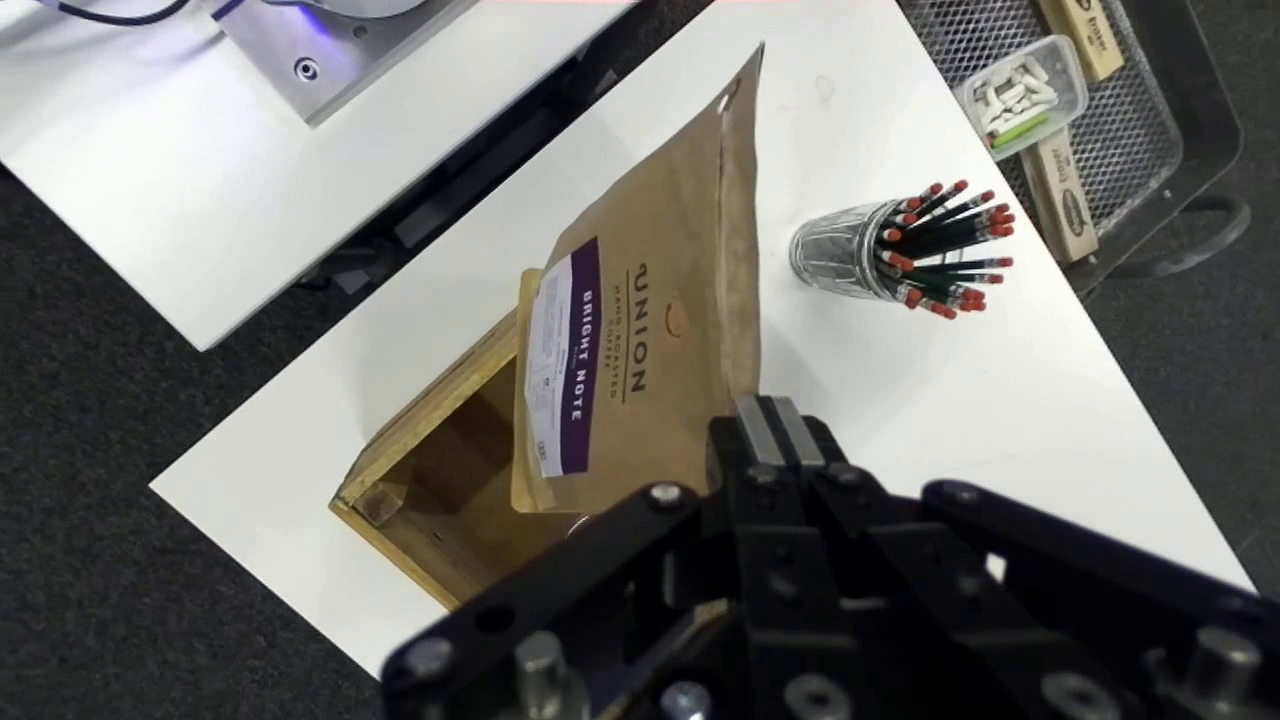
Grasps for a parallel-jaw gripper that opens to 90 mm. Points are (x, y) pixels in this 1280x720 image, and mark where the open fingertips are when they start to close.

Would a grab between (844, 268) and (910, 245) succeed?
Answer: Yes

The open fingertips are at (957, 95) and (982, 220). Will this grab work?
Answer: No

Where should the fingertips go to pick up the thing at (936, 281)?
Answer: [[898, 193], [906, 322]]

